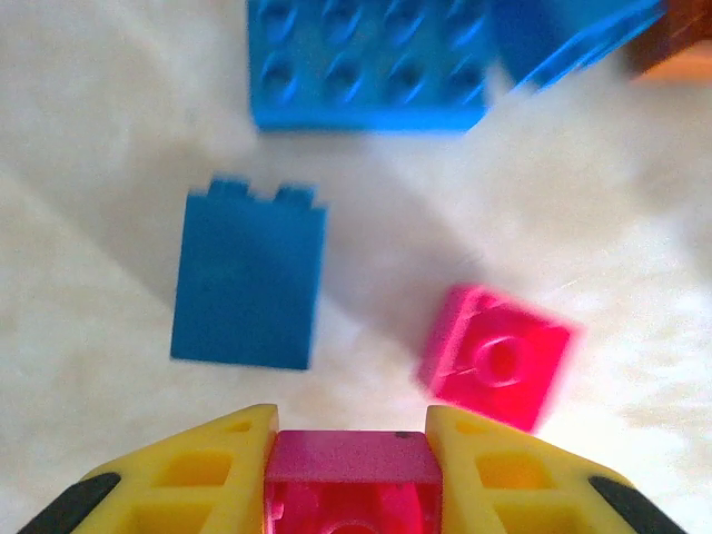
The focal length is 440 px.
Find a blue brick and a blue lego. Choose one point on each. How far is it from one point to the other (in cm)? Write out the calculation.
Blue brick: pixel (545, 38), depth ≈ 11.2 cm
Blue lego: pixel (250, 255), depth ≈ 9.9 cm
Gap across the image ≈ 9.2 cm
Depth gap = 11.2 − 9.9 = 1.3 cm
Distance = √(gap across the image² + depth gap²) = √(9.2² + 1.3²) = 9.3 cm
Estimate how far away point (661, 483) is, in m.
0.143
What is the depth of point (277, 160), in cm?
13.0
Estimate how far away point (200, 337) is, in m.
0.099
